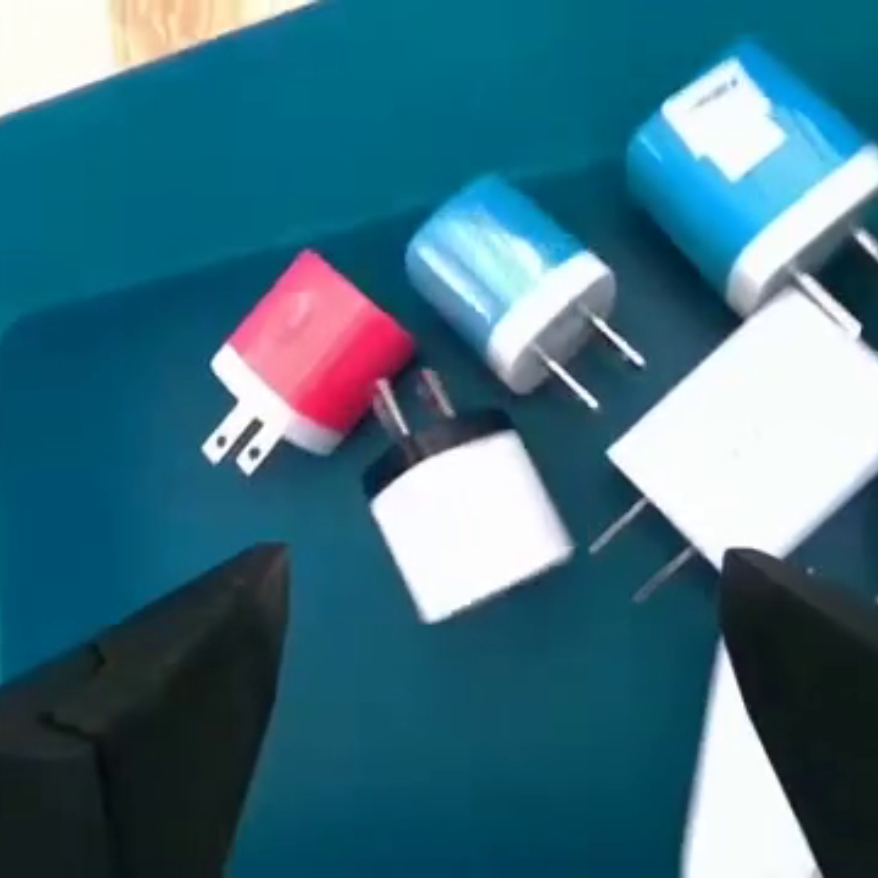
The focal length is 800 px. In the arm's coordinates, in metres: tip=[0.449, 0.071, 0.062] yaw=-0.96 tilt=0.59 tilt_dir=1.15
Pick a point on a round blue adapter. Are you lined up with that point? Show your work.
Round blue adapter: at (501, 257)
Spot straight below the gripper: (585, 572)
Offset right in the picture ≈ -0.010 m
Offset up in the picture ≈ 0.061 m
Picture right, in the arm's axes = (cos(yaw), sin(yaw)) = (cos(-0.96), sin(-0.96)) = (0.574, -0.819)
Picture up, in the arm's axes = (-sin(yaw), cos(yaw)) = (0.819, 0.574)
Move = offset right × picture right + offset up × picture up = -0.010 × (0.574, -0.819) + 0.061 × (0.819, 0.574) = (0.044, 0.043) m
New position = tip + move = (0.449, 0.071) + (0.044, 0.043) = (0.493, 0.114) m
Distance to move = √(0.044² + 0.043²) = 0.062 m
Lined up (within 0.02 m)? 0.062 ≥ 0.02, so no
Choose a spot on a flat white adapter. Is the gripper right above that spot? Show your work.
Flat white adapter: at (774, 452)
Spot straight below the gripper: (585, 572)
Offset right in the picture ≈ 0.038 m
Offset up in the picture ≈ 0.022 m
Picture right, in the arm's axes = (cos(yaw), sin(yaw)) = (cos(-0.96), sin(-0.96)) = (0.574, -0.819)
Picture up, in the arm's axes = (-sin(yaw), cos(yaw)) = (0.819, 0.574)
Move = offset right × picture right + offset up × picture up = 0.038 × (0.574, -0.819) + 0.022 × (0.819, 0.574) = (0.040, -0.018) m
New position = tip + move = (0.449, 0.071) + (0.040, -0.018) = (0.489, 0.053) m
Distance to move = √(0.040² + (-0.018)²) = 0.044 m
Lined up (within 0.02 m)? 0.044 ≥ 0.02, so no
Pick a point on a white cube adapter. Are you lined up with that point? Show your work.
White cube adapter: at (469, 525)
Spot straight below the gripper: (585, 572)
Offset right in the picture ≈ -0.018 m
Offset up in the picture ≈ 0.009 m
Picture right, in the arm's axes = (cos(yaw), sin(yaw)) = (cos(-0.96), sin(-0.96)) = (0.574, -0.819)
Picture up, in the arm's axes = (-sin(yaw), cos(yaw)) = (0.819, 0.574)
Move = offset right × picture right + offset up × picture up = -0.018 × (0.574, -0.819) + 0.009 × (0.819, 0.574) = (-0.003, 0.020) m
New position = tip + move = (0.449, 0.071) + (-0.003, 0.020) = (0.446, 0.091) m
Distance to move = √((-0.003)² + 0.020²) = 0.02022 m
Lined up (within 0.02 m)? 0.02022 ≥ 0.02, so no
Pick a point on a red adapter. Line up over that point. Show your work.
Red adapter: at (306, 349)
Spot straight below the gripper: (585, 572)
Offset right in the picture ≈ -0.052 m
Offset up in the picture ≈ 0.046 m
Picture right, in the arm's axes = (cos(yaw), sin(yaw)) = (cos(-0.96), sin(-0.96)) = (0.574, -0.819)
Picture up, in the arm's axes = (-sin(yaw), cos(yaw)) = (0.819, 0.574)
Move = offset right × picture right + offset up × picture up = -0.052 × (0.574, -0.819) + 0.046 × (0.819, 0.574) = (0.008, 0.069) m
New position = tip + move = (0.449, 0.071) + (0.008, 0.069) = (0.457, 0.140) m
Distance to move = √(0.008² + 0.069²) = 0.069 m
Lined up to begin with (within 0.02 m)? 0.069 ≥ 0.02, so no
